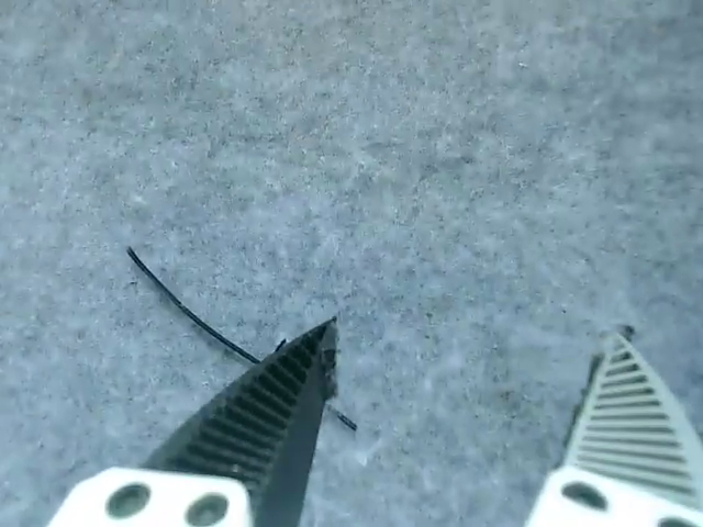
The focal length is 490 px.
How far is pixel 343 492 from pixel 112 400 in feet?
0.298

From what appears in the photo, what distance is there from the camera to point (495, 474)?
151 mm

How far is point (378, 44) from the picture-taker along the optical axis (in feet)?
0.626

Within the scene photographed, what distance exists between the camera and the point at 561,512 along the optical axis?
0.220 feet

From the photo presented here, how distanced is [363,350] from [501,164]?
80 millimetres

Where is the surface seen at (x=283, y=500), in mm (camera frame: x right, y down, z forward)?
(-13, 44, 92)

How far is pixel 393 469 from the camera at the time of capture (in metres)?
0.157

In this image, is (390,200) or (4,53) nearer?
(390,200)

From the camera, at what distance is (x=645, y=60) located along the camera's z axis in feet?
0.552

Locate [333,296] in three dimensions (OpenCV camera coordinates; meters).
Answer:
(-0.006, 0.012, 0.173)

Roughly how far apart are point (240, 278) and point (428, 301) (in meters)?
0.069

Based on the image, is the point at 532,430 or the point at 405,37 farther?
the point at 405,37

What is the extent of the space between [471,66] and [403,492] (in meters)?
0.148

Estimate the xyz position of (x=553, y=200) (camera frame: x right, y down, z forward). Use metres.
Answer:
(0.067, -0.021, 0.164)

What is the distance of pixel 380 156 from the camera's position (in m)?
0.181

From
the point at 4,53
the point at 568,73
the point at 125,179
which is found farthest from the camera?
the point at 4,53

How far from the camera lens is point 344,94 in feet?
0.620

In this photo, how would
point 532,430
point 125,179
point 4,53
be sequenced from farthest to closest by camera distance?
1. point 4,53
2. point 125,179
3. point 532,430

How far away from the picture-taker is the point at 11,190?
0.697 feet

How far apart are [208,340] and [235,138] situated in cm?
7.9

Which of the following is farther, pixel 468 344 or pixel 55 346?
pixel 55 346

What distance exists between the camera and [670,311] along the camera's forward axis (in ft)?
0.493

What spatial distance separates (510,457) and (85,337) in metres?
0.158
